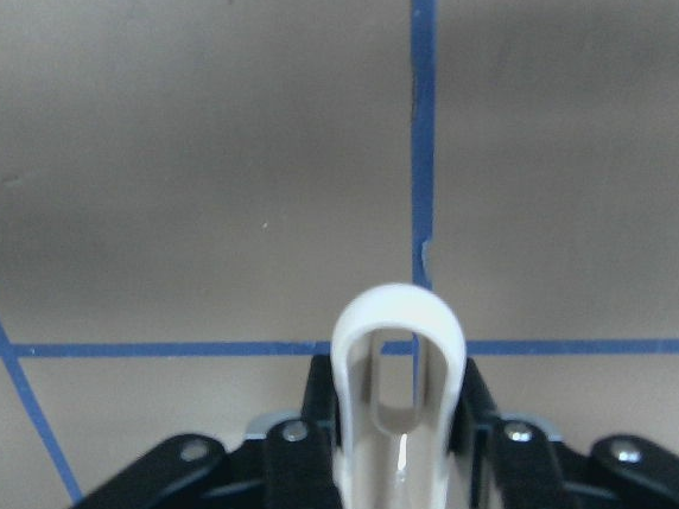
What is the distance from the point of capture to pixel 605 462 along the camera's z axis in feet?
0.33

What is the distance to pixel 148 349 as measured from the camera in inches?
12.59

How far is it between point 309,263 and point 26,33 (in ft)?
0.53

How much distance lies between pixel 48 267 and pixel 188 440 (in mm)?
234

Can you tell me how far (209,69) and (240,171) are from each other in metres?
0.05

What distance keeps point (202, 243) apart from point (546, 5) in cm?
18.8

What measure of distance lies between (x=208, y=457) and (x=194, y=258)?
0.19 m

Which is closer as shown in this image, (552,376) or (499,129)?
(499,129)

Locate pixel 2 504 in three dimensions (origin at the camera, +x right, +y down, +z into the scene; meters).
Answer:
(-0.245, 0.183, 0.401)

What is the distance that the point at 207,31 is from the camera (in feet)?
0.76

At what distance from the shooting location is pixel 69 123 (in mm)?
257

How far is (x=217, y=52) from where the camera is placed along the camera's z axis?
23.5 cm

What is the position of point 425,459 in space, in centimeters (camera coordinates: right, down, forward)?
(2.4, 5.7, 15.0)

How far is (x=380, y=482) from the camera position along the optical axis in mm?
156

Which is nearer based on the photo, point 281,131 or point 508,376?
point 281,131

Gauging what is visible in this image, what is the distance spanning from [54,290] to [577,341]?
0.28 meters

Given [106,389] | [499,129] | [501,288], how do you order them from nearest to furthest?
[499,129] < [501,288] < [106,389]

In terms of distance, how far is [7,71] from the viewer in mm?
248

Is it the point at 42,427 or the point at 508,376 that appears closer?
the point at 508,376

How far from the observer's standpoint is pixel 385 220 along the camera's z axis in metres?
0.26

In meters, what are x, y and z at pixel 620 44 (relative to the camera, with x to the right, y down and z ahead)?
(0.113, -0.084, 0.218)

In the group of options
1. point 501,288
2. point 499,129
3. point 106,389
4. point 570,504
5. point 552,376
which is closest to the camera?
point 570,504

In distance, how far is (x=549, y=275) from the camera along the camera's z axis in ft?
0.88
